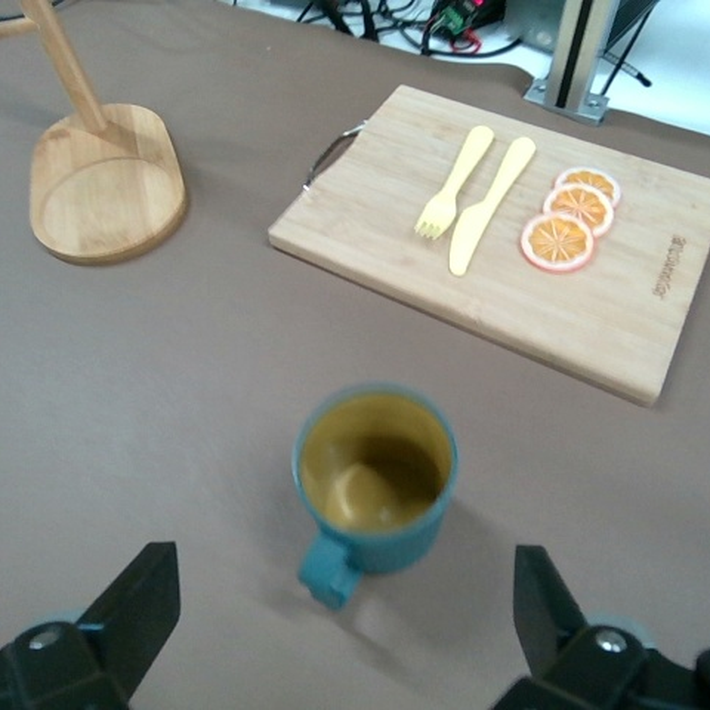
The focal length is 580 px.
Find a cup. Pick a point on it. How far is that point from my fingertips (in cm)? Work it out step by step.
Where the fingertips would meet: pixel (345, 578), depth ≈ 16.4 cm
Cup: pixel (374, 457), depth ≈ 37.1 cm
Ahead = object depth - fingertip depth = 37.1 - 16.4 = 20.7 cm
Right of the fingertips ≈ 0.6 cm
Down from the fingertips ≈ 0.0 cm
Straight-line distance = √(ahead² + right² + down²) = √(20.7² + 0.6² + 0.0²) = 20.7 cm
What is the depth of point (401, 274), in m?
0.45
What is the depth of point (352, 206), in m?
0.49
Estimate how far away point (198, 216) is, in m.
0.52
